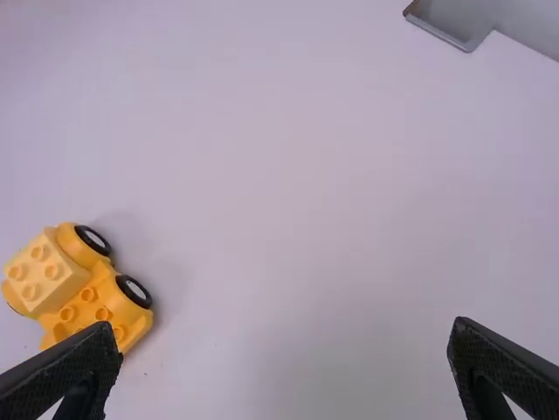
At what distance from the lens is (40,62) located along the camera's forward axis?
304 millimetres

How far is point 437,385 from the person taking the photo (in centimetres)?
19.1

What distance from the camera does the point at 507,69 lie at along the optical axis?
0.825ft

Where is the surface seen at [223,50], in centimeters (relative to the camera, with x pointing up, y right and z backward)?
(13.7, -4.8, -28.5)

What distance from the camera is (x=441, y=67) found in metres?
0.26

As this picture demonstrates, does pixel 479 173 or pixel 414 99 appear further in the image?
pixel 414 99

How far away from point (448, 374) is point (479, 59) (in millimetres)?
224

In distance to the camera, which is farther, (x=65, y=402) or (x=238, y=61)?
(x=238, y=61)

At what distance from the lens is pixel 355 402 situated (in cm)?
19.2

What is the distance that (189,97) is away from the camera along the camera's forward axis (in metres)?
0.27

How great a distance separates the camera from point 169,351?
0.698 feet

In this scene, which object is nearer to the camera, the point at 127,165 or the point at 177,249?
the point at 177,249

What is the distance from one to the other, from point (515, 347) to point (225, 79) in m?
0.26

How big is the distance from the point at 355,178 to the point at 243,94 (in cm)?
11.2

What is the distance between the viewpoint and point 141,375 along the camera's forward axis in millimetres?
210

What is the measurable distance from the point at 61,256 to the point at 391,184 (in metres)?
0.21

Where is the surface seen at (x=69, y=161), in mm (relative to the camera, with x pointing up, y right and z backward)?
(41, -166, -267)

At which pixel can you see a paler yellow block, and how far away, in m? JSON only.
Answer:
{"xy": [44, 274], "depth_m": 0.194}
